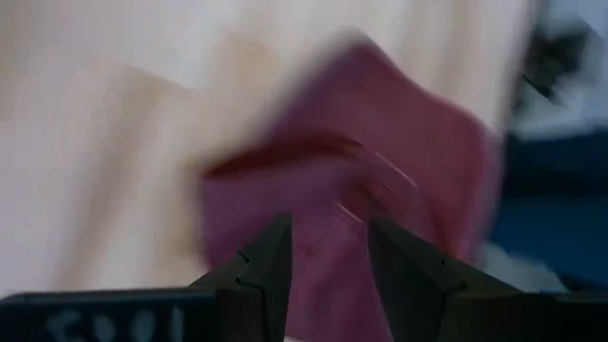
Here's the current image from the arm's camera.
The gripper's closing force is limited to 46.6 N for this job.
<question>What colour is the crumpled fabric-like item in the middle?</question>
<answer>It is maroon.</answer>
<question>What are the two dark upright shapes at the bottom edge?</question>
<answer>They look like the gripper's fingers.</answer>
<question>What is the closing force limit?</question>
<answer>The closing force limit is 46.6 N.</answer>
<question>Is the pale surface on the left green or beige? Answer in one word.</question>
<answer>Beige</answer>
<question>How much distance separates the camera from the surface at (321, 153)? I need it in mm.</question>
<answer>227 mm.</answer>
